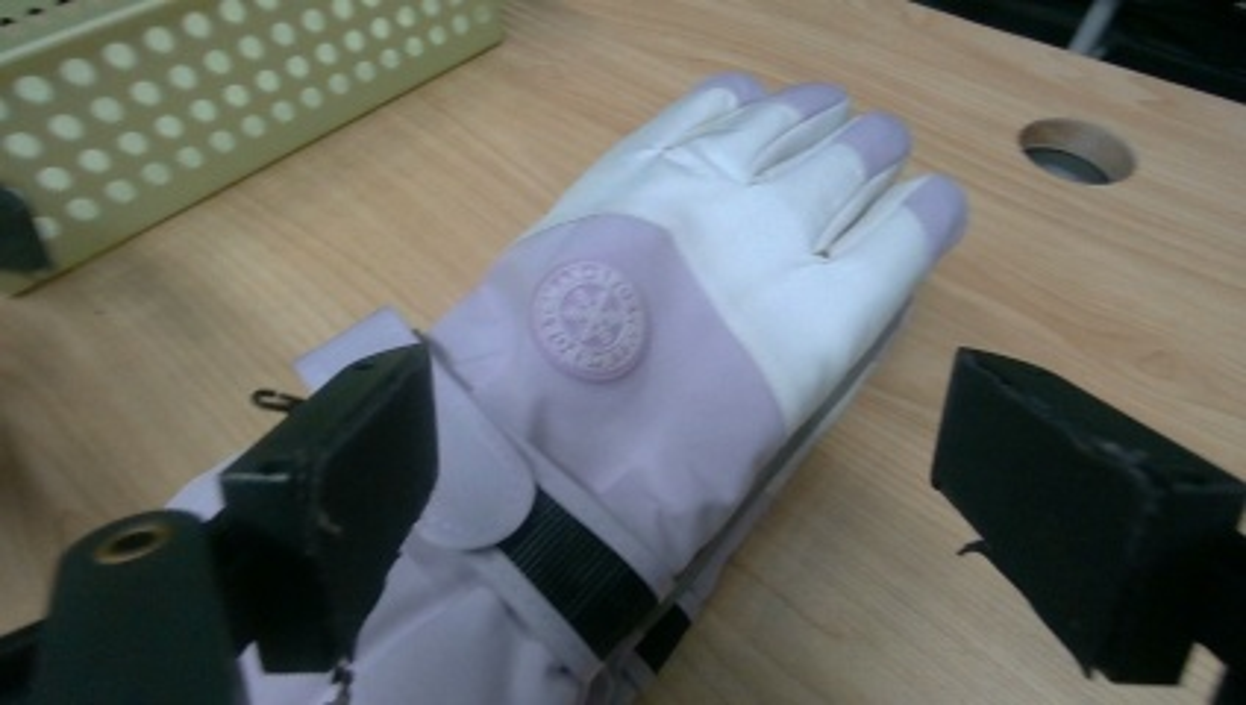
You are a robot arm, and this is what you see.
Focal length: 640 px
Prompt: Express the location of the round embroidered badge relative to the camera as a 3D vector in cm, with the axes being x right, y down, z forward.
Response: (-0.8, -0.5, 15.1)

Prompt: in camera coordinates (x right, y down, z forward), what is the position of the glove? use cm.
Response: (0.9, -0.2, 15.4)

